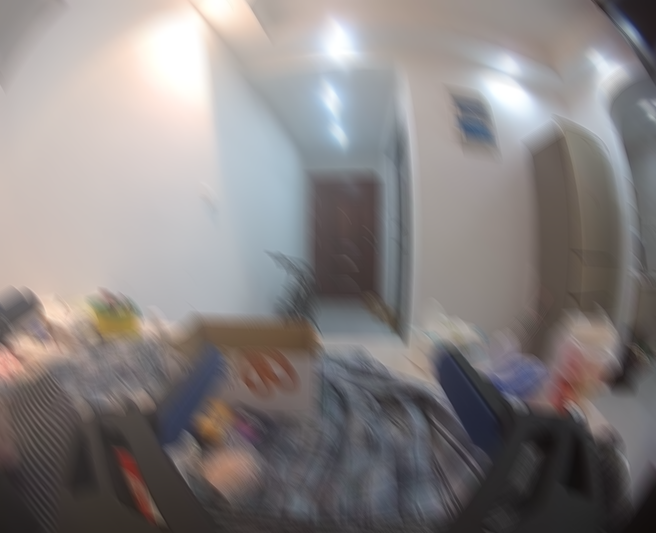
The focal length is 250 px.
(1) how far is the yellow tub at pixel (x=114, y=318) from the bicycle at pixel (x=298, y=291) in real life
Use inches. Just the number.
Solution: 80.0
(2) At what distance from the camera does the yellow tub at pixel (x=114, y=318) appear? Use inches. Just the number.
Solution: 17.1
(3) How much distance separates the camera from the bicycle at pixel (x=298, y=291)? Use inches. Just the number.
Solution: 96.5
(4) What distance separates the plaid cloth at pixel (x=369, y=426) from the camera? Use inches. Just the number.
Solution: 9.2
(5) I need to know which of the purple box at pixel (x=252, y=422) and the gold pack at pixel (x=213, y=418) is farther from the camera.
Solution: purple box
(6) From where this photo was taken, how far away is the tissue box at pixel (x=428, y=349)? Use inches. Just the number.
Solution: 15.7
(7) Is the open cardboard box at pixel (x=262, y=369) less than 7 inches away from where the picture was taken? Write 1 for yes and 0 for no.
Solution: 0
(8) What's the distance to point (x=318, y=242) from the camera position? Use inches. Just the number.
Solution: 166.8
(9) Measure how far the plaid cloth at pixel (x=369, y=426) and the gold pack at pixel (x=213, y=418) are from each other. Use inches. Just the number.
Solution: 6.5
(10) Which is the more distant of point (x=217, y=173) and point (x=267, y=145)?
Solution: point (x=267, y=145)
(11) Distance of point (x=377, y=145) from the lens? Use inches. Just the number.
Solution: 128.4
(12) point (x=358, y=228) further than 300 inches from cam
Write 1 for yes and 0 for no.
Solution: 0
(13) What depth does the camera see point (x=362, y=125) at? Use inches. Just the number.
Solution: 103.9
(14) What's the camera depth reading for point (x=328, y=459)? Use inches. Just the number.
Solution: 7.7
